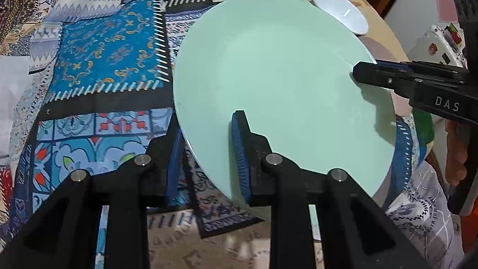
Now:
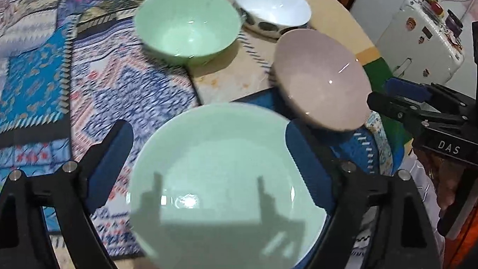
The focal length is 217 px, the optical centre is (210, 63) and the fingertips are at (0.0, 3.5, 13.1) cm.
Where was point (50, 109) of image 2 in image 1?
[145, 76]
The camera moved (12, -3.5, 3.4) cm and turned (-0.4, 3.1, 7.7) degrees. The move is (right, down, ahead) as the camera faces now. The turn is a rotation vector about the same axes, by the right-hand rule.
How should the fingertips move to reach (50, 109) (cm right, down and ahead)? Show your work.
Same point in image 1: (145, 76)
Lens distortion: too large to triangulate
Depth by eye ≈ 22.5 cm
Right of the camera ≈ -21.2 cm
Down from the camera ≈ 6.1 cm
From the fingertips = (right, down, depth) − fingertips = (-21.2, 6.1, 22.5) − (0.0, 3.5, 13.1) = (-21.2, 2.6, 9.4) cm
Would the fingertips close on that exact spot? no
